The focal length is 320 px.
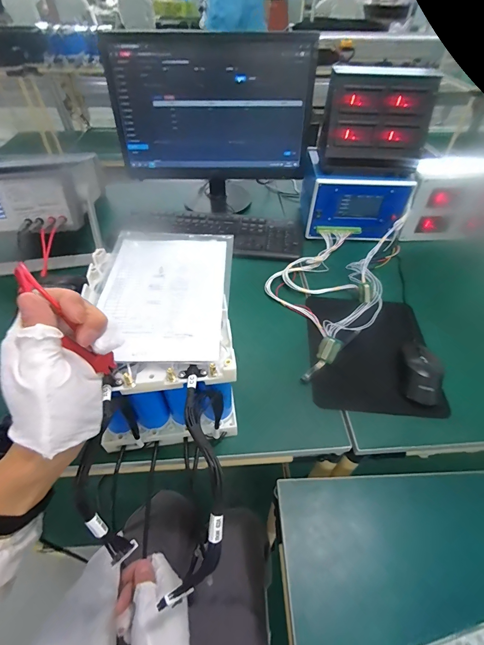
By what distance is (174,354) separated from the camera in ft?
1.096

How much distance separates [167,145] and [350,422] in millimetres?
714

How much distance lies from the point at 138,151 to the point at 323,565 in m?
0.870

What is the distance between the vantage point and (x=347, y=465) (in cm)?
50.5

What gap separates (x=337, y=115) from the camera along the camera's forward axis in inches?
23.77

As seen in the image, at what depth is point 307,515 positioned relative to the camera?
45.1cm

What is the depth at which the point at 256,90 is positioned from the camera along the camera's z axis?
0.684m

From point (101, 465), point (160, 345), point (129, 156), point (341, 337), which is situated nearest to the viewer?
point (160, 345)

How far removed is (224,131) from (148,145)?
0.181m

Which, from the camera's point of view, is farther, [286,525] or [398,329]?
[398,329]

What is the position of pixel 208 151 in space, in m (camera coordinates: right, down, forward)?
(-0.080, -0.412, 0.769)

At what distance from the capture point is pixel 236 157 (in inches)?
30.57

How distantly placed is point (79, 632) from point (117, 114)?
3.111ft

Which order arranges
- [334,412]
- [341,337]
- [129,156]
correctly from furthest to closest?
[129,156]
[341,337]
[334,412]

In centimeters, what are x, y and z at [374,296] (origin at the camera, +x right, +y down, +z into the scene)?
(25.6, -5.0, 61.5)

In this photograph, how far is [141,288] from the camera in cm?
39.8

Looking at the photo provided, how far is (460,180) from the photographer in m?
0.647

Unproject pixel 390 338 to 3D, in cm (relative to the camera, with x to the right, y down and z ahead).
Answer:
(25.7, 2.8, 55.4)

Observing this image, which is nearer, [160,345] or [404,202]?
[160,345]

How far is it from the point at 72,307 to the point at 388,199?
0.656m

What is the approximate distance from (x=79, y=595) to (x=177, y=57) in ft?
3.256

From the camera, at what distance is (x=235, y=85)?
675 millimetres

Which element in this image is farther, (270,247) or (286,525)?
(270,247)
